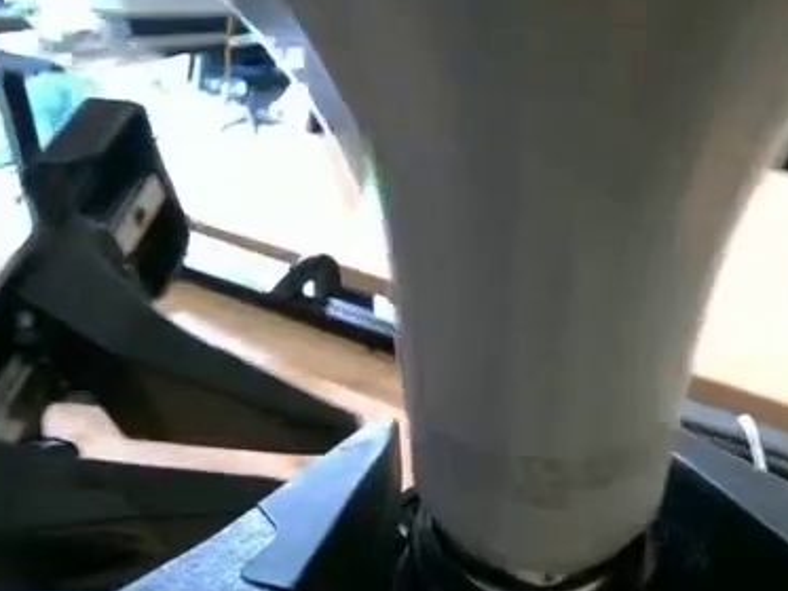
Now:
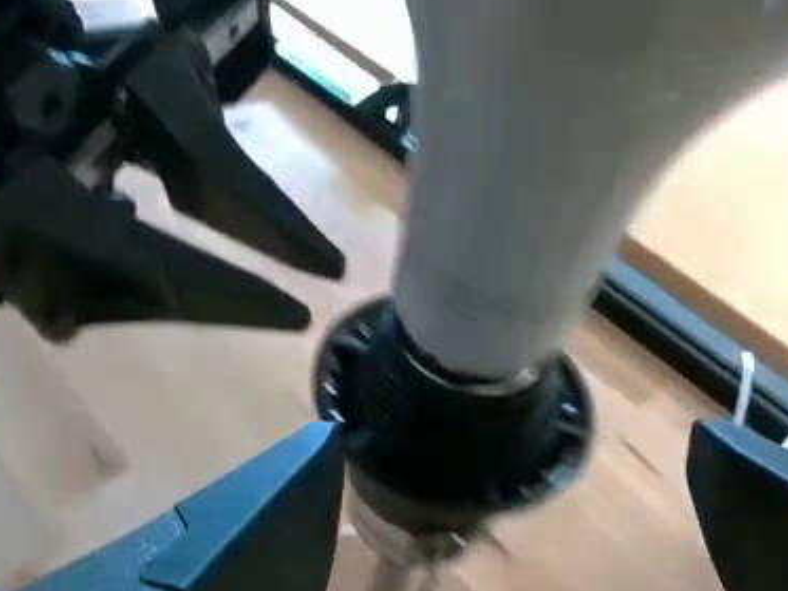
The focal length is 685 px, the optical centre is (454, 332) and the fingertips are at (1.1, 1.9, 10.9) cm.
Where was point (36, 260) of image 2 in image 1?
out of view
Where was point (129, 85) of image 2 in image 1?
[32, 303]
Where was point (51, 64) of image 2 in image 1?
out of view
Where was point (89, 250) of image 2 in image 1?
[27, 518]
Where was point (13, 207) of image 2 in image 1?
out of view
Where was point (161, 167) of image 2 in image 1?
[97, 394]
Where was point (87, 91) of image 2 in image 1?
out of view
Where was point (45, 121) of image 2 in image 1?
out of view
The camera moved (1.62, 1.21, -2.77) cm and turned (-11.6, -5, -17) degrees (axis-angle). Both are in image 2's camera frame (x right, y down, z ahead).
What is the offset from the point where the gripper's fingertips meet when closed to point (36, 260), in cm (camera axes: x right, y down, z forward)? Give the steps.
In image 1: out of view, so can't triangulate
Depth ≈ 16.6 cm
Right of the camera = (x − centre x) × depth ÷ focal length = (36 − 454) × 16.6 ÷ 685 = -10.1 cm
Down from the camera = (y − centre y) × depth ÷ focal length = (260 − 332) × 16.6 ÷ 685 = -1.7 cm
Offset = (right, down, depth) − fingertips = (-10.1, -1.7, 16.6) − (1.1, 1.9, 10.9) = (-11.2, -3.6, 5.7) cm
If I closed now, would that point be between the fingertips? no
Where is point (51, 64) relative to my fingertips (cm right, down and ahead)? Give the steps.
In image 1: out of view, so can't triangulate
Depth ≈ 17.4 cm
Right of the camera ≈ -10.4 cm
Down from the camera ≈ -6.9 cm
Offset = (right, down, depth) − fingertips = (-10.4, -6.9, 17.4) − (1.1, 1.9, 10.9) = (-11.5, -8.8, 6.5) cm
If I closed now, would that point be between the fingertips? no
